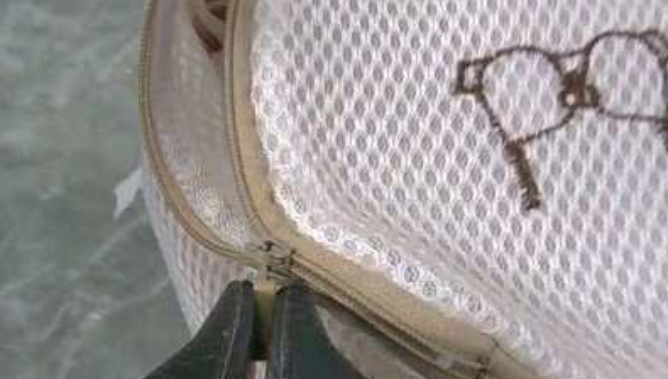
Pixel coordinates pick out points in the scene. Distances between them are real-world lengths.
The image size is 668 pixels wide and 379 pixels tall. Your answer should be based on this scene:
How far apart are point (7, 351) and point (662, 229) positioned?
246 millimetres

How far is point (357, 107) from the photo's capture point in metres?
0.16

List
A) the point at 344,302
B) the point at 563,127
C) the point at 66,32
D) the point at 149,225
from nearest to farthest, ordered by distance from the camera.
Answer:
the point at 344,302, the point at 563,127, the point at 149,225, the point at 66,32

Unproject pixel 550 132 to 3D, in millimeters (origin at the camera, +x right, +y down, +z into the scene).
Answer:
(48, -13, 167)

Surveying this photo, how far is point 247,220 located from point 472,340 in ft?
0.17

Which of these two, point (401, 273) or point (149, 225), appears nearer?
point (401, 273)

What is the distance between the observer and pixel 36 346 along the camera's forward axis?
28.8cm

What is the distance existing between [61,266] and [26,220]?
0.090 feet

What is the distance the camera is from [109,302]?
290 millimetres

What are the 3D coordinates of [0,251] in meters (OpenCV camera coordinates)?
(-0.141, 0.026, 0.303)

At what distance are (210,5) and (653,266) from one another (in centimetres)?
11.3

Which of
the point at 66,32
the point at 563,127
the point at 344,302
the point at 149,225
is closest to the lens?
the point at 344,302

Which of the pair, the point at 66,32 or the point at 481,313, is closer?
the point at 481,313

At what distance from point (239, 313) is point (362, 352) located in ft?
0.13

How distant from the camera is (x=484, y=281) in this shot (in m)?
0.15

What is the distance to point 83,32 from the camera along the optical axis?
0.33m

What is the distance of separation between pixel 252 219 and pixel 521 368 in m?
0.06

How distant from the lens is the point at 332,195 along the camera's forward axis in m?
0.15

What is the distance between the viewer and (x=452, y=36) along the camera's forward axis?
17.3 cm

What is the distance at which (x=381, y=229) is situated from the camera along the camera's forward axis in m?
0.15

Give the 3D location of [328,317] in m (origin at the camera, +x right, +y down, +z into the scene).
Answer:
(-0.001, 0.026, 0.151)

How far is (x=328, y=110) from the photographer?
0.530ft

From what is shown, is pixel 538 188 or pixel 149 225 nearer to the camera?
pixel 538 188
